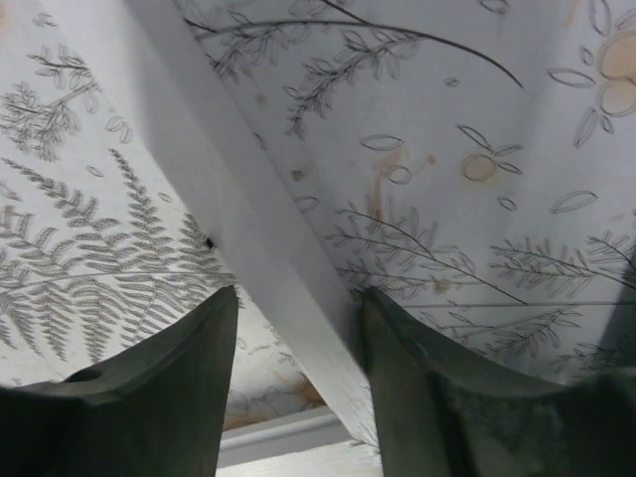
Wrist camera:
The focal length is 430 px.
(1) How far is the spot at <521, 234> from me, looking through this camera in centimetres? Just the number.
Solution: 13.3
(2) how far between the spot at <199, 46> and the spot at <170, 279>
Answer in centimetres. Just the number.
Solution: 8.4
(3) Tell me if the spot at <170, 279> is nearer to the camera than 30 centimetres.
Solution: Yes.
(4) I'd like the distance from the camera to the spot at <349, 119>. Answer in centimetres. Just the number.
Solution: 12.4
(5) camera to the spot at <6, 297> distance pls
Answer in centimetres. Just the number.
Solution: 17.9
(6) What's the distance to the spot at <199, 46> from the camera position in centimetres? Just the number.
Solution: 12.0
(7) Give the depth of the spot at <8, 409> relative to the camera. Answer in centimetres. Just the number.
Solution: 3.8
